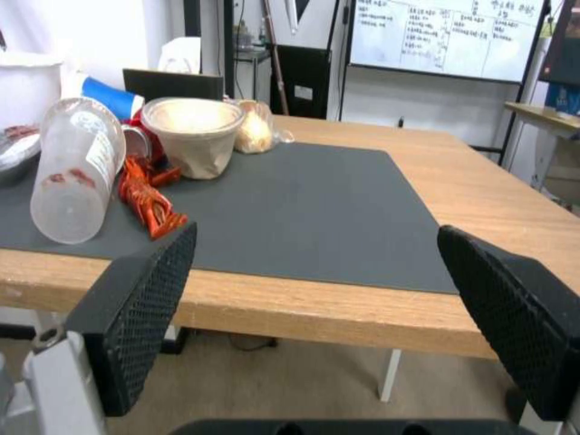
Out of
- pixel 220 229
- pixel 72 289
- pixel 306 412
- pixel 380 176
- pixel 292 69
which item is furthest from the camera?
pixel 292 69

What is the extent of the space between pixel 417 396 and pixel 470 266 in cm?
117.4

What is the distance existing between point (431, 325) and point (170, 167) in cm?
37.4

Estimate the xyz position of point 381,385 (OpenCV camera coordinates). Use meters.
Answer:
(0.328, 0.461, 1.064)

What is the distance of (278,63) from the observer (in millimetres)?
2659

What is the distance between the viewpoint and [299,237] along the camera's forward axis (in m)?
0.316

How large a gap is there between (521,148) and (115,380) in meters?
3.374

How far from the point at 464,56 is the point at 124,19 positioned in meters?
2.629

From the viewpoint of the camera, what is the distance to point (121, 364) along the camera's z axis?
0.065 m

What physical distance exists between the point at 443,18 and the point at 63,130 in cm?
276.8

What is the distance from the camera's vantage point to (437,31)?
2.387 m

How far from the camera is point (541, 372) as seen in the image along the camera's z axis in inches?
2.90

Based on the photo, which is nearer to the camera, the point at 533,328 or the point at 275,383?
the point at 533,328

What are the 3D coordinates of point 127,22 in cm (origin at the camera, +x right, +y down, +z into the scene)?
(-41.8, -37.0, 73.5)

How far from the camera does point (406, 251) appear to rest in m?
0.303

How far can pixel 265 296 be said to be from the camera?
242 millimetres

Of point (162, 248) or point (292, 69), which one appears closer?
point (162, 248)

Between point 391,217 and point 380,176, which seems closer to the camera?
point 391,217

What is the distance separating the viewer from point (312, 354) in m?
1.201

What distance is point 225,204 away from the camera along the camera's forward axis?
0.368 meters

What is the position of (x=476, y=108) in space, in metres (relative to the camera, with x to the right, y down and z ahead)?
(1.820, -0.802, 2.865)

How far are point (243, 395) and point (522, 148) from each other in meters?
2.935

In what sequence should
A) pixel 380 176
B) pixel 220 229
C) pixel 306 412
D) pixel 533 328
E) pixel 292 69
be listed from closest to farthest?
pixel 533 328, pixel 220 229, pixel 380 176, pixel 306 412, pixel 292 69
